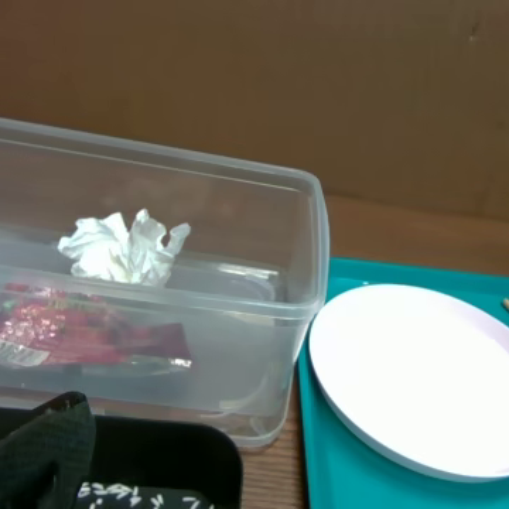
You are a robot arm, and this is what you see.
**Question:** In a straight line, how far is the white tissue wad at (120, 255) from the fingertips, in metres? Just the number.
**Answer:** 0.274

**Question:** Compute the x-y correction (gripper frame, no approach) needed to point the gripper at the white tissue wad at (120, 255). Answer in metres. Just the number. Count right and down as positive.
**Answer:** (-0.139, +0.072)

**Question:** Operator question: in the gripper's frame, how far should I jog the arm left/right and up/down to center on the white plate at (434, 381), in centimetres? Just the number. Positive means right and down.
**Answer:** (+8.8, +16.0)

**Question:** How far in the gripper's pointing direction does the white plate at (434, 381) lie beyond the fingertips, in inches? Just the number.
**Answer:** 7.6

